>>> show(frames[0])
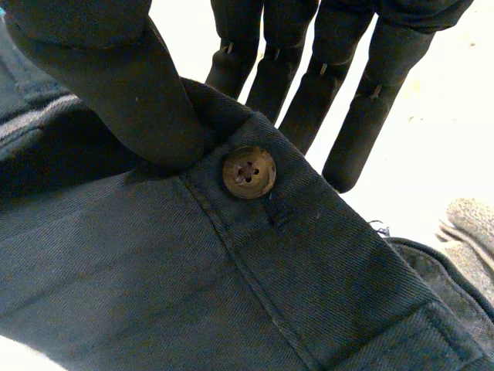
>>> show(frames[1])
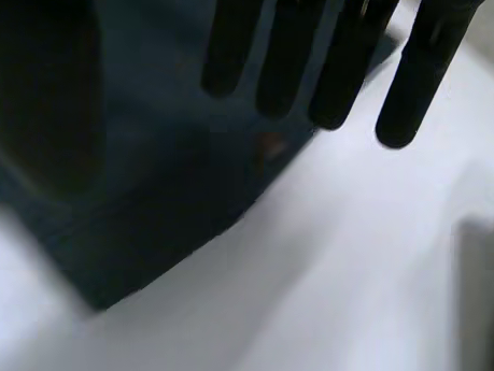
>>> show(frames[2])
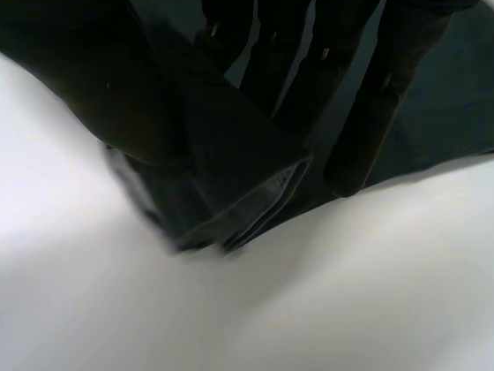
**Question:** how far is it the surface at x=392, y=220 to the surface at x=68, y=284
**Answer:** About 21.2 centimetres apart.

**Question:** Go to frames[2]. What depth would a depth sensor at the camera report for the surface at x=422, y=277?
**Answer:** About 23.2 centimetres.

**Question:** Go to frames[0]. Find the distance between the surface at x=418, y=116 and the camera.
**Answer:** The surface at x=418, y=116 sits about 57.3 centimetres away.

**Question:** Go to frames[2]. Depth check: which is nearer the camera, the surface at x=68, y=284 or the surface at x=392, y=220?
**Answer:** The surface at x=68, y=284 is closer.

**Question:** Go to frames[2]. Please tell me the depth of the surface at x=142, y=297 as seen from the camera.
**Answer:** It's roughly 20.3 centimetres from the lens.

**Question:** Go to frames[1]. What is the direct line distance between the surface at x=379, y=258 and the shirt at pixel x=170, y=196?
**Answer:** Somewhere around 14.2 centimetres.

